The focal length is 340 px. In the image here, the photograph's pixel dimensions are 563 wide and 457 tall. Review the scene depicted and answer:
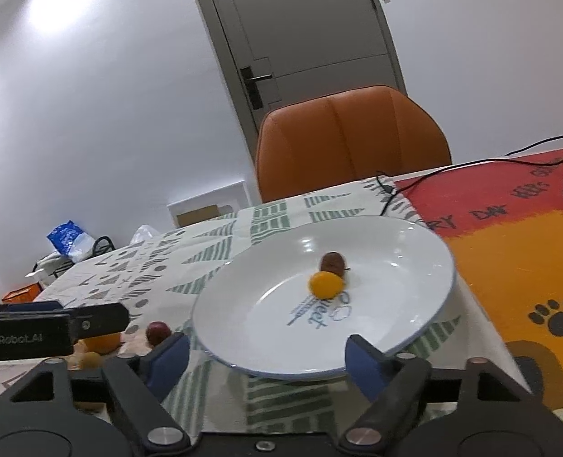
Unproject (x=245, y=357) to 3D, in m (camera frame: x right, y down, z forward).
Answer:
(-0.024, 0.086, 0.213)

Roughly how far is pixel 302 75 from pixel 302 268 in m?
1.493

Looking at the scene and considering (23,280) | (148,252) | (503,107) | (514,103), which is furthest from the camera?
(23,280)

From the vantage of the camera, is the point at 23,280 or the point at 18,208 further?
the point at 23,280

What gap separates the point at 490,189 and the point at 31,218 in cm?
247.7

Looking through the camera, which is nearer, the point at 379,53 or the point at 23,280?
the point at 379,53

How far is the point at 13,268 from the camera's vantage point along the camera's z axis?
1.999 metres

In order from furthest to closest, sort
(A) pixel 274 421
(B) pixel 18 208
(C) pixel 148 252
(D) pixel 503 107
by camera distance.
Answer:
(B) pixel 18 208 → (D) pixel 503 107 → (C) pixel 148 252 → (A) pixel 274 421

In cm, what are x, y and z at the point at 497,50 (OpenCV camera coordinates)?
(61.3, -51.8, 71.5)

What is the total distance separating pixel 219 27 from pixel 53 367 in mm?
1790

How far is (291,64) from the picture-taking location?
5.111 ft

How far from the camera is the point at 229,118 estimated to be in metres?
1.663

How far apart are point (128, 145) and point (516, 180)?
1.808 metres

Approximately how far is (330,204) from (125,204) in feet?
5.475

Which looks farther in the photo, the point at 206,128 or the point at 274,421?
the point at 206,128

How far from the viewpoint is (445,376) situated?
0.079 m

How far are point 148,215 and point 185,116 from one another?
60.9 centimetres

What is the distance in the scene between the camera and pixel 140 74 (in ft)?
5.148

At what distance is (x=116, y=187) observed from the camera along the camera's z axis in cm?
179.6

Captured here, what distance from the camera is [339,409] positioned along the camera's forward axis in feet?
0.578

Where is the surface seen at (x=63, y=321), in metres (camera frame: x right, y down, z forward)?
(-0.110, 0.045, 0.141)

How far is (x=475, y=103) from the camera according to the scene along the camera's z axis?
38.07 inches

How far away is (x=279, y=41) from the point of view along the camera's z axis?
1515mm
